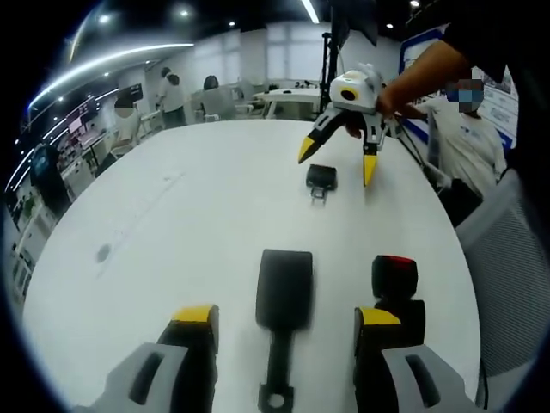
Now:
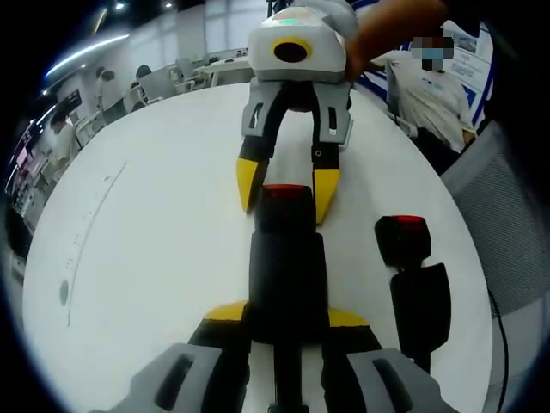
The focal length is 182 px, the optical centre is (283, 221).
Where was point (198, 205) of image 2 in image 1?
[240, 222]
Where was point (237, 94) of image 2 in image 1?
[288, 132]
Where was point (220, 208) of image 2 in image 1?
[257, 228]
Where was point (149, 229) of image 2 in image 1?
[198, 231]
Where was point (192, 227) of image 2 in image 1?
[233, 237]
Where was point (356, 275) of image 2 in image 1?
[346, 297]
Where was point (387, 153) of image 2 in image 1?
[406, 203]
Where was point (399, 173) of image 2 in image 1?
[412, 222]
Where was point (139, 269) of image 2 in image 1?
[184, 257]
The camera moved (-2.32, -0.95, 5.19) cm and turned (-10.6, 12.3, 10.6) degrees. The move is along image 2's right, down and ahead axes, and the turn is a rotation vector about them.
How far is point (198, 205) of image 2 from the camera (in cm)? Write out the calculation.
Match in image 1: (240, 222)
Lens distortion: too large to triangulate
Depth ≈ 17.5 cm
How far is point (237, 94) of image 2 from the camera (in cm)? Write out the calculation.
Match in image 1: (288, 132)
Lens distortion: too large to triangulate
Depth ≈ 40.3 cm
